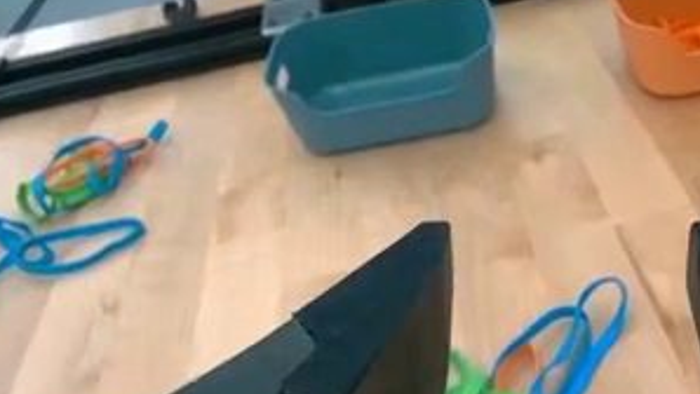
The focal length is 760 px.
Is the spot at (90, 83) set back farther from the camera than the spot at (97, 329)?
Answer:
Yes
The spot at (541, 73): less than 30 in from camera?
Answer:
Yes
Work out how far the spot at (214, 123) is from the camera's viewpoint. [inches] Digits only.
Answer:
23.7
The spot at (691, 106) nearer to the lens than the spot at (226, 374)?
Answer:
No
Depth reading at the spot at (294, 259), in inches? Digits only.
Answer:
18.1
